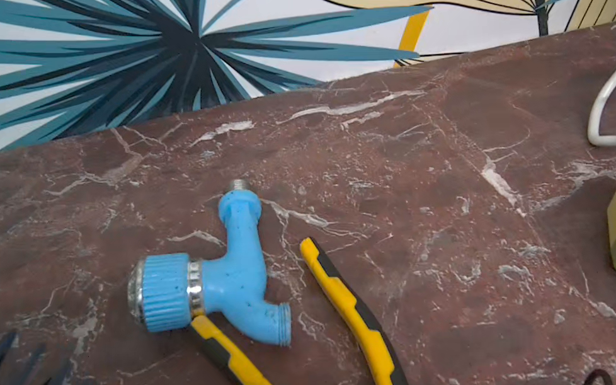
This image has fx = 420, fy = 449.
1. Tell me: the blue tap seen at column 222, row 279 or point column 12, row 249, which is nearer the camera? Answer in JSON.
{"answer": "blue tap seen at column 222, row 279"}
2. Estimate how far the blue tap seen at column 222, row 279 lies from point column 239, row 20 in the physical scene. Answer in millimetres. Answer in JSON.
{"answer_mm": 241}
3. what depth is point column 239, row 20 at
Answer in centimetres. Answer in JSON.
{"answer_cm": 37.7}
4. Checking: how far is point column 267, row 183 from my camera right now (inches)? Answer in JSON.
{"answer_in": 12.3}
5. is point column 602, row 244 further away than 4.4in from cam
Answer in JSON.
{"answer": true}
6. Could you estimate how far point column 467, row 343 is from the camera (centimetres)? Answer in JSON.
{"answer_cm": 21.7}
